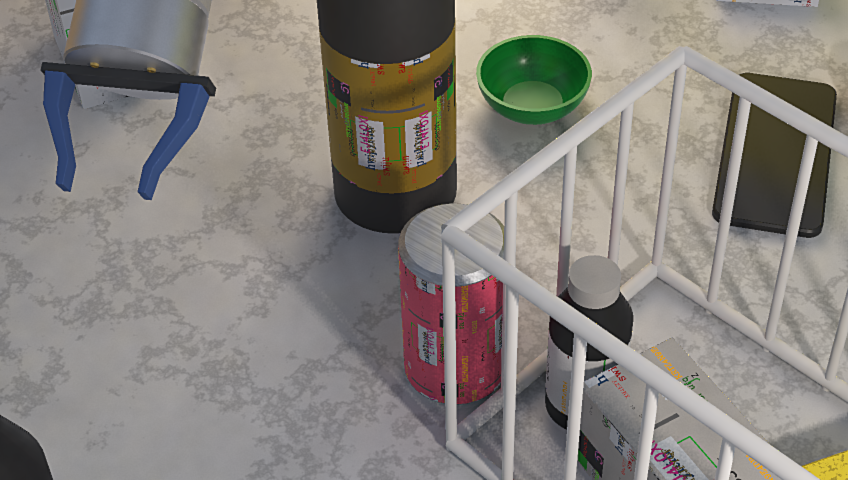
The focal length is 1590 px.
Who's closer to the camera, the can at (470, 308) or the phone at (777, 159)?
A: the can
B: the phone
=> A
How far back from the lens is the point at (89, 95)?
A: 25.4 cm
B: 119.3 cm
C: 11.7 cm
D: 55.1 cm
=> B
depth of the bowl at (533, 78)
A: 192.9 cm
B: 75.3 cm
C: 120.6 cm
D: 47.1 cm
=> C
How far into the scene is the point at (555, 68), counting from the camera?
A: 60.5 cm
B: 120.2 cm
C: 30.5 cm
=> B
Looking at this photo, what's the depth of the point at (128, 89)?
A: 151.9 cm
B: 93.3 cm
=> B
Compute the depth of the point at (391, 272) in camera coordinates.
A: 108.2 cm
B: 155.6 cm
=> A
Find the depth of the point at (96, 95).
A: 57.6 cm
B: 119.6 cm
C: 248.2 cm
=> B
